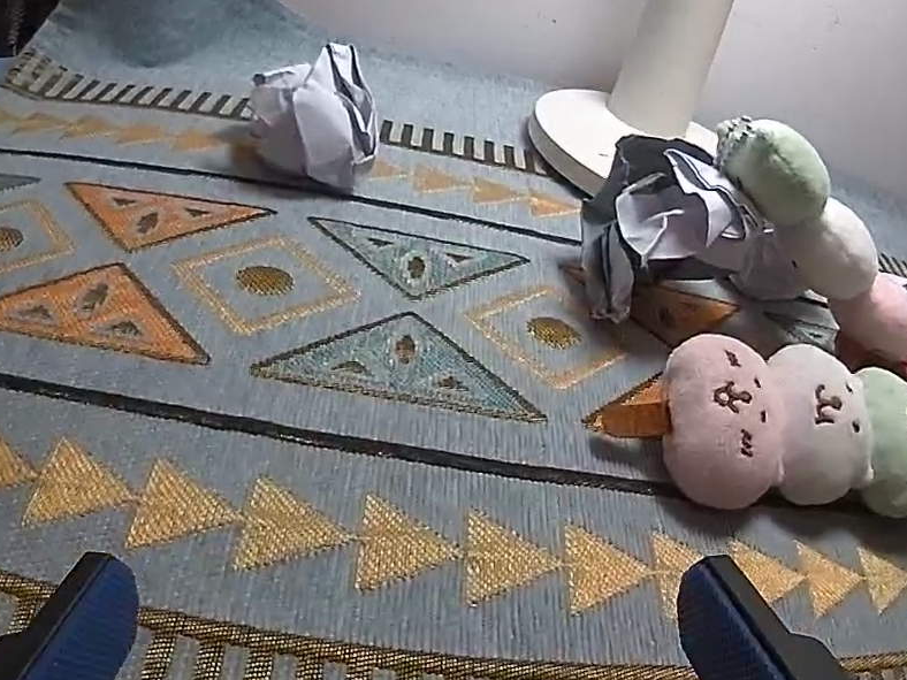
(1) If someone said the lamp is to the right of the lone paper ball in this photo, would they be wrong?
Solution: no
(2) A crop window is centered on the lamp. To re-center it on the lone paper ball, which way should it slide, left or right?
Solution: left
